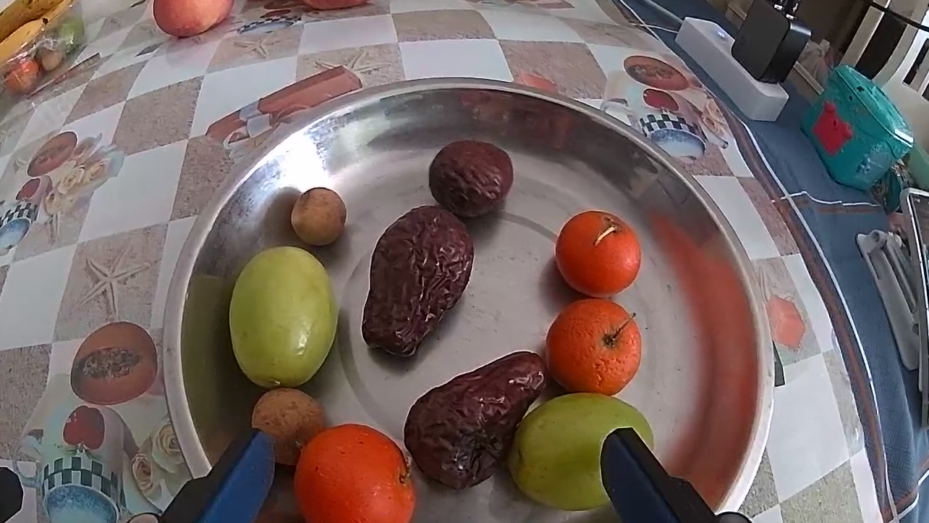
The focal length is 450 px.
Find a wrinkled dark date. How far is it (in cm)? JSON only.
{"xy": [462, 427], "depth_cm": 12.7}
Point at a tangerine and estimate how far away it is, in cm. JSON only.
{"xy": [354, 482], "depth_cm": 11.5}
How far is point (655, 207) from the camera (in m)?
0.19
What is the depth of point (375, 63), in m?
0.24
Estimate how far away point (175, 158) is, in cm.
21.3
